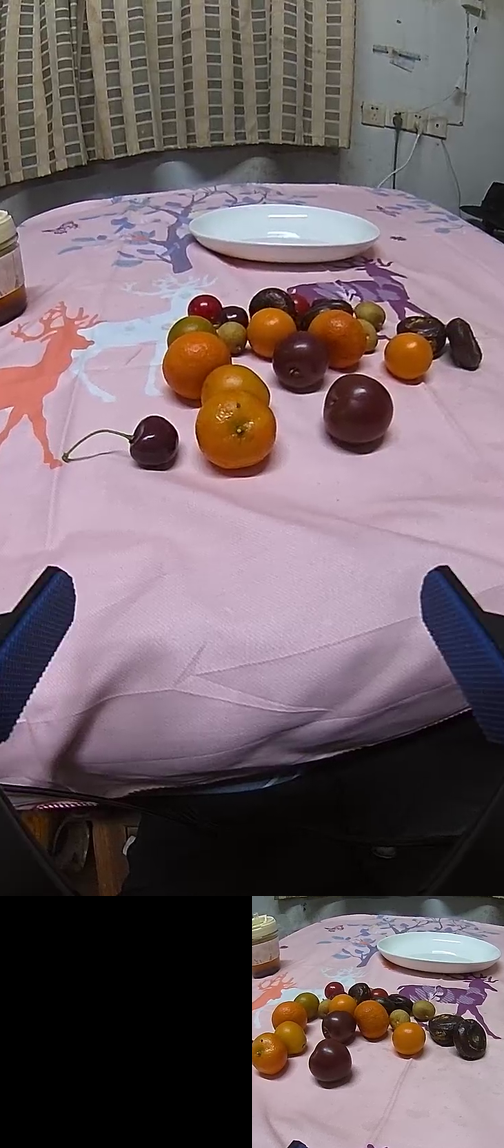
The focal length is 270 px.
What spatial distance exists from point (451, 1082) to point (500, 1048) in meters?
0.09

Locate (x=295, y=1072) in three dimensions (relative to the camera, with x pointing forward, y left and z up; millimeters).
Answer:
(275, 88, -50)

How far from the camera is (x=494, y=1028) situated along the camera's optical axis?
1.060 feet

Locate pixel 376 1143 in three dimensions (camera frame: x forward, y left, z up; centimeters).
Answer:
(18.1, 0.3, -8.5)

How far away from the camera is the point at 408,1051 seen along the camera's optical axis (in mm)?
276

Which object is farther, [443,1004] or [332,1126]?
[443,1004]

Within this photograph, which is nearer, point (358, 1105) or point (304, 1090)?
point (358, 1105)

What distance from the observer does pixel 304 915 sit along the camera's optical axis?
148.9 centimetres

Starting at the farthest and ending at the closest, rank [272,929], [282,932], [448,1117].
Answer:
[282,932], [272,929], [448,1117]

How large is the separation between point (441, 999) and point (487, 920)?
1.04 metres

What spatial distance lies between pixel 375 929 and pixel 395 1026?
544mm

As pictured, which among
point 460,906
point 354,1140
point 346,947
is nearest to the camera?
point 354,1140

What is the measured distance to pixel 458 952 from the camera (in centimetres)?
59.1

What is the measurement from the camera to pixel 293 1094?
9.69 inches

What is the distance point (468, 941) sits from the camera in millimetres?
612

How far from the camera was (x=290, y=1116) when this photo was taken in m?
0.22

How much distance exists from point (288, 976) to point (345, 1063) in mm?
317

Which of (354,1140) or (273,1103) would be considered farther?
(273,1103)

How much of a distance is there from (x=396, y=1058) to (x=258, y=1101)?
14.5cm

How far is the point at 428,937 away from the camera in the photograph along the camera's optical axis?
0.65m

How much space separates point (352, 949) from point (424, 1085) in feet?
1.54

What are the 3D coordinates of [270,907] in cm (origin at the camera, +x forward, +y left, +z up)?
(153.0, 69.4, 73.2)

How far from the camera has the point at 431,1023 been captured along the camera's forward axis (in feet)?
1.02
